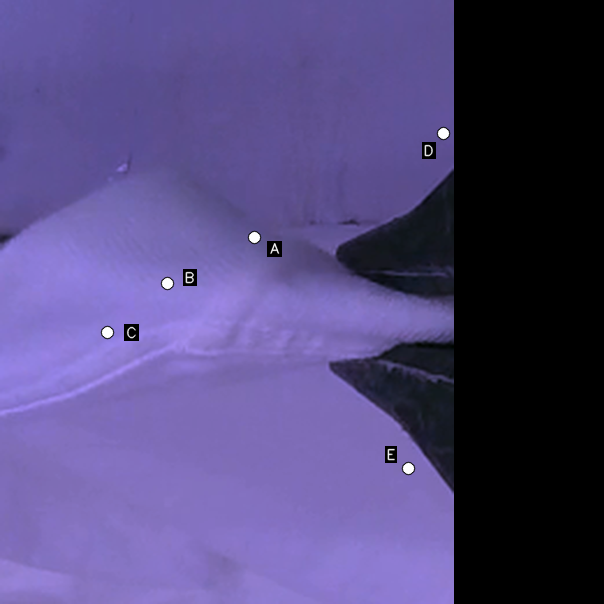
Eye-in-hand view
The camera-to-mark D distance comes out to 0.415 m.
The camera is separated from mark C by 0.124 m.
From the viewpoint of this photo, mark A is 0.122 m away.
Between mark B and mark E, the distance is 0.298 m.
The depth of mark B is 0.119 m.
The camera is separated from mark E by 0.395 m.
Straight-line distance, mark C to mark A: 0.023 m.
